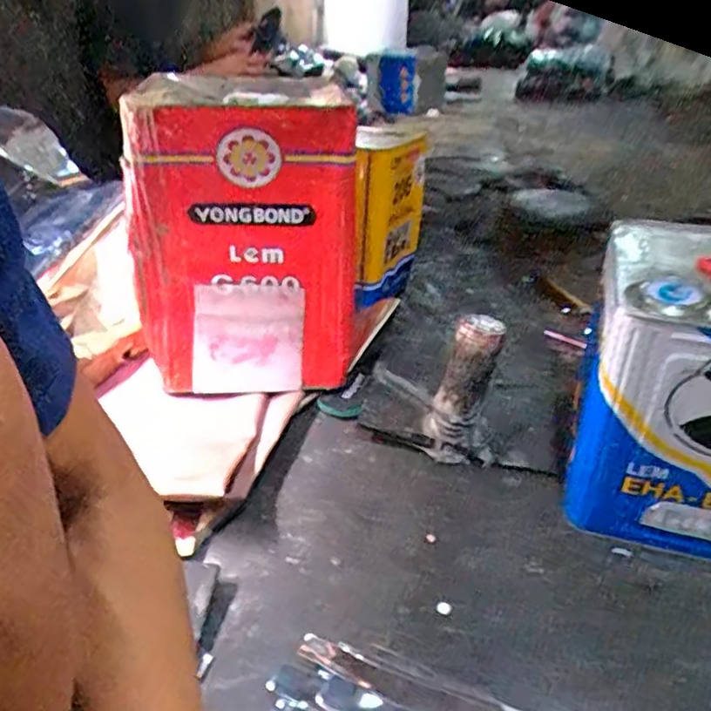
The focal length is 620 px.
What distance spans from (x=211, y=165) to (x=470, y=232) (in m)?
0.678

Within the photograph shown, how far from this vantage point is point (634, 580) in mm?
602

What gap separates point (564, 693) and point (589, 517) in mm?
180

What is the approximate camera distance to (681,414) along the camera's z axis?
0.536 meters

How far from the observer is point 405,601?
1.952 feet

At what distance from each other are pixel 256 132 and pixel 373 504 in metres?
0.422

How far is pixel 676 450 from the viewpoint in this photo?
560 mm

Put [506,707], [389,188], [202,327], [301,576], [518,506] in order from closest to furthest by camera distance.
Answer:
[506,707] < [301,576] < [518,506] < [202,327] < [389,188]

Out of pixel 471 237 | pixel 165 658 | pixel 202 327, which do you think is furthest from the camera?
pixel 471 237

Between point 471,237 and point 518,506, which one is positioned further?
point 471,237

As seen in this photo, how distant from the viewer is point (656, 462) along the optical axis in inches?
22.57

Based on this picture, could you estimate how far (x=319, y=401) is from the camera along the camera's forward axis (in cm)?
81.4

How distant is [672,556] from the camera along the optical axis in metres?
0.607

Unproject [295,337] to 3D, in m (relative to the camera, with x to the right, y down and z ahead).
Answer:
(-0.076, -0.023, 0.784)

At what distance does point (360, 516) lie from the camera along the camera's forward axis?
0.678 meters

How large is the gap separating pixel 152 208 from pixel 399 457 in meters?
0.405

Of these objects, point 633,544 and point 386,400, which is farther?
point 386,400

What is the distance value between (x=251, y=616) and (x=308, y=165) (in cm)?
46.3

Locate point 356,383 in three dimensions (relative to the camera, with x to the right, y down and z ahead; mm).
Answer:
(2, 37, 810)

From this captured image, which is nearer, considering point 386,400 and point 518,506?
point 518,506

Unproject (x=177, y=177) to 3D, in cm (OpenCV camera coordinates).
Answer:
(-19.3, -19.3, 67.0)

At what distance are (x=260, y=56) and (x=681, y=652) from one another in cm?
186.5

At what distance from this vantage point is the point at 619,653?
1.791 feet
